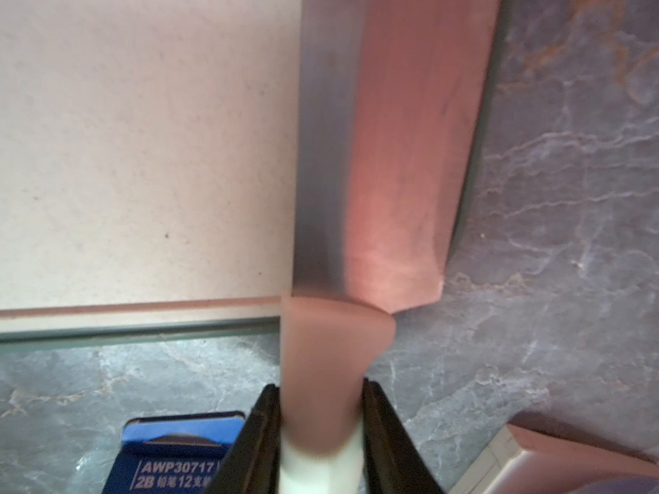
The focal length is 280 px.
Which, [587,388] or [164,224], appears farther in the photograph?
[587,388]

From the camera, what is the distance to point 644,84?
8.9 cm

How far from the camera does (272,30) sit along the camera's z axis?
0.210 ft

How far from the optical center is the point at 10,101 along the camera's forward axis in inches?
2.32

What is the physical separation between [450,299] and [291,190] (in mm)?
72

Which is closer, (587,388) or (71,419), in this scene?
(71,419)

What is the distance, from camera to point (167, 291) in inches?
3.18

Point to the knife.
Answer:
(373, 171)

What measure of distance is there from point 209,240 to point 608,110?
0.129 m

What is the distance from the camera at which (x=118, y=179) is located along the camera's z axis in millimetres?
68

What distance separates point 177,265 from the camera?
7.9cm

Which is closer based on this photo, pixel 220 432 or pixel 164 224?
pixel 164 224

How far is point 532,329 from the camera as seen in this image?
4.76 inches

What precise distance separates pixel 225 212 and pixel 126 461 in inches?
4.18

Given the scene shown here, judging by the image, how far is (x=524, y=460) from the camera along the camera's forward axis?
0.440 ft

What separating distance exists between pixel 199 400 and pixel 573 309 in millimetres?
156

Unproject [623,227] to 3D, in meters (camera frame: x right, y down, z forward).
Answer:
(0.110, -0.007, 0.109)

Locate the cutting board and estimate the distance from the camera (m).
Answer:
(99, 149), 0.065 m

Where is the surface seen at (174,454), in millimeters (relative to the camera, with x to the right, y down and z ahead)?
(-64, 79, 112)
